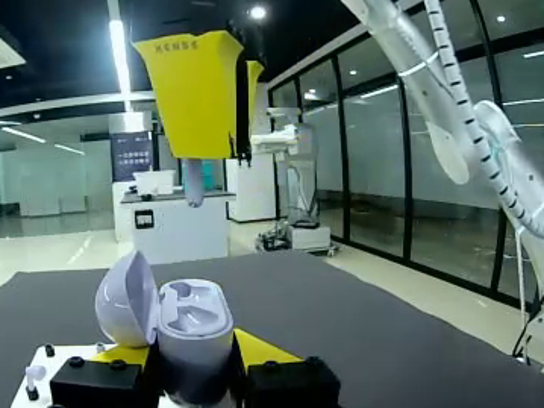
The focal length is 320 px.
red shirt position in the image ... Not in the image.
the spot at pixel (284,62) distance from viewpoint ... 4.18 m.
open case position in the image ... (184,329)
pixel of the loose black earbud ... Loose black earbud not visible.
